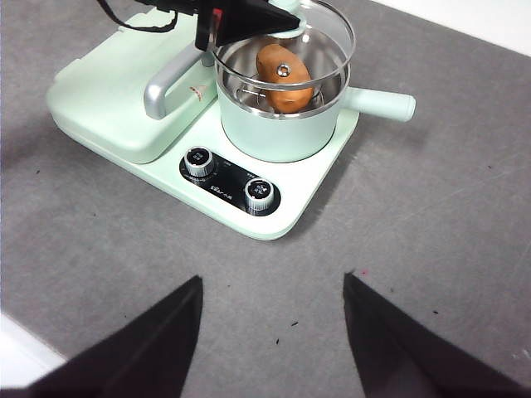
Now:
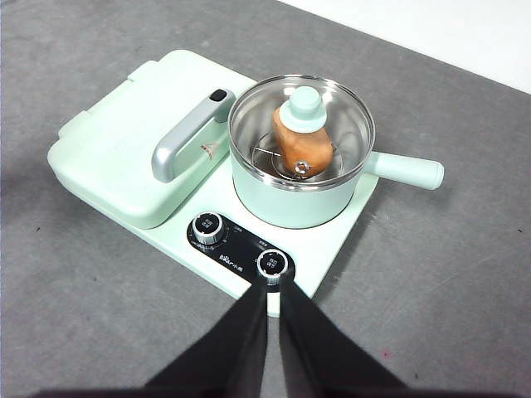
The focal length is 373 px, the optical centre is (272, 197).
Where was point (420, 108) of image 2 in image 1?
[399, 60]
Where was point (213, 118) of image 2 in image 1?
[201, 61]
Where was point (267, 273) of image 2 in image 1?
[255, 198]
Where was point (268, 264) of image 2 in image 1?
[255, 191]
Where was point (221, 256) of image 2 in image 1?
[211, 187]
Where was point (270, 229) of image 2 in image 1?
[257, 163]
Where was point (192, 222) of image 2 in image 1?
[184, 156]
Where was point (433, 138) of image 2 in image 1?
[411, 87]
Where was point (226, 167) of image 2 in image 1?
[214, 110]
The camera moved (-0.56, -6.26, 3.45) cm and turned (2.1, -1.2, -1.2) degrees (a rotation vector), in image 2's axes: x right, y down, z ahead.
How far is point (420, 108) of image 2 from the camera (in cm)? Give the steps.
In image 1: (399, 60)
Lens distortion: small
Without the rotation = (399, 60) rotated by (-2.1, 1.2, 1.2) degrees = (409, 77)
Shift in y = 77 − 108 = -31 px
Pixels from centre = 77 − 197 = -120 px
Depth = (focal length × move down − pixels from centre × move ahead) / shift = (373 × (-6.26) − (-120) × 3.45) / (-31) = (-2334.98 − (-414)) / (-31) = -1920.98 / (-31) = 62.0 cm
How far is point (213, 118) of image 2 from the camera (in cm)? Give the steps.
In image 1: (201, 61)
Lens distortion: small
Without the rotation = (201, 61) rotated by (-2.1, 1.2, 1.2) degrees = (213, 75)
Shift in y = 75 − 118 = -43 px
Pixels from centre = 75 − 197 = -122 px
Depth = (focal length × move down − pixels from centre × move ahead) / shift = (373 × (-6.26) − (-122) × 3.45) / (-43) = (-2334.98 − (-420.9)) / (-43) = -1914.08 / (-43) = 44.5 cm
